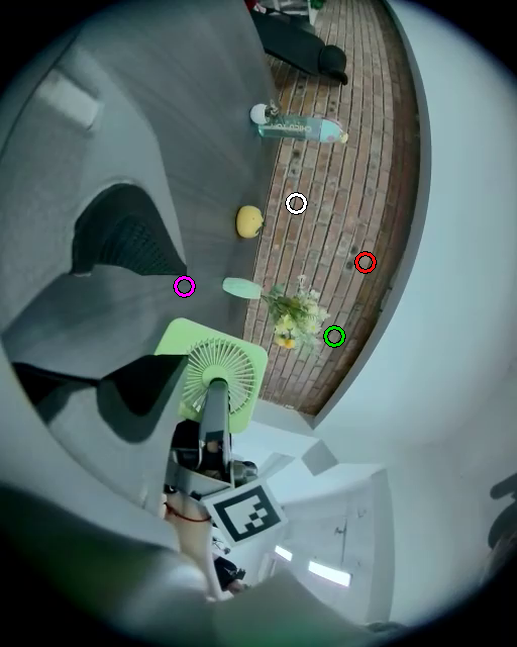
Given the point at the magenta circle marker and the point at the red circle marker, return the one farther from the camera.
The point at the red circle marker
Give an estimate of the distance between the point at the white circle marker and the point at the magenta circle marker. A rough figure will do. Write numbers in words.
Six hundred twenty-five millimetres
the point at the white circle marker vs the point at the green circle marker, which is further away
The point at the green circle marker
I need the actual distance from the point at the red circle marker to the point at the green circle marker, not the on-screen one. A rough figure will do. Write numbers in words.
Four hundred six millimetres
